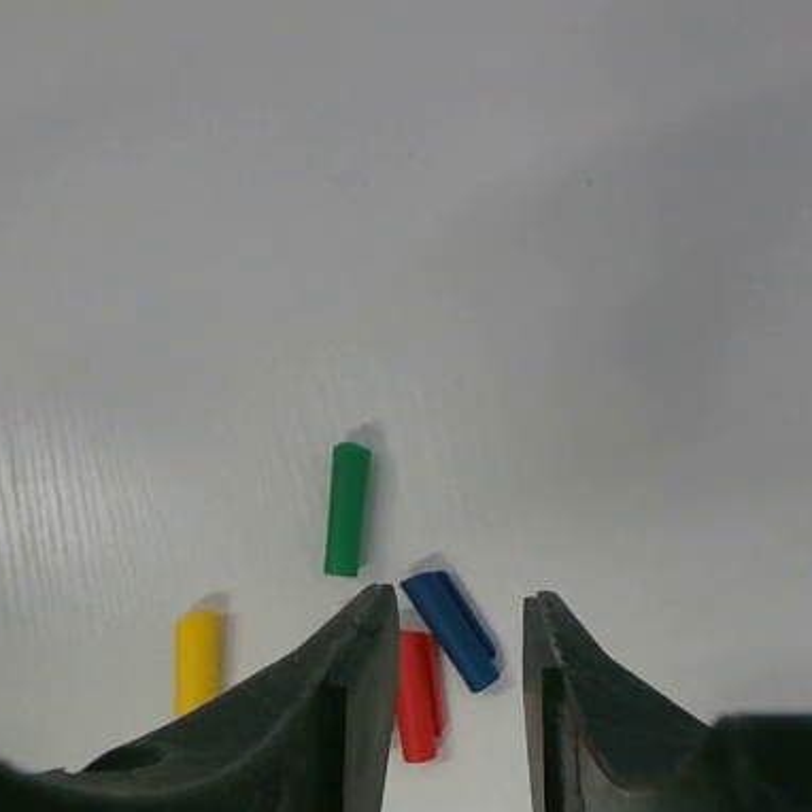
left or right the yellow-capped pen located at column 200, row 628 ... left
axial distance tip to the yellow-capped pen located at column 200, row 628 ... 0.06 m
